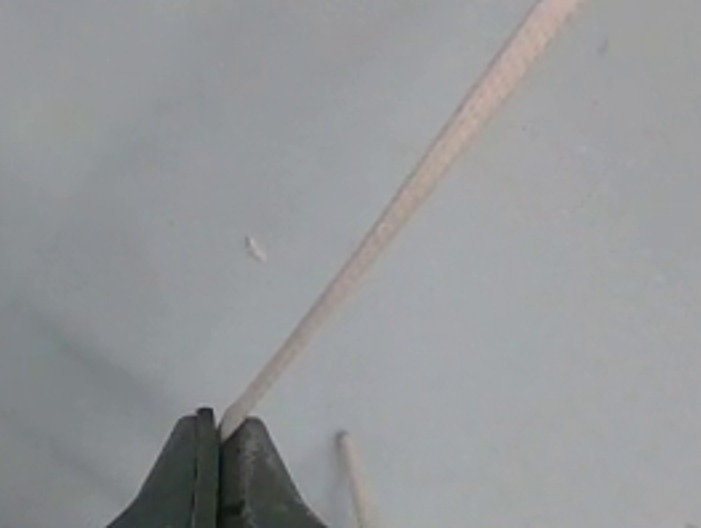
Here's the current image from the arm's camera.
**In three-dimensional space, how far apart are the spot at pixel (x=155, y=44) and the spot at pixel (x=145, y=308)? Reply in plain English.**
roughly 0.049 metres

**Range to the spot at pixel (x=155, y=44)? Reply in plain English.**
Its depth is about 0.186 metres.

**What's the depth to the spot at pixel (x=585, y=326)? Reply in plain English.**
It's roughly 0.197 metres from the lens.

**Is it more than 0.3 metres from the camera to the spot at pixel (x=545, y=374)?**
No

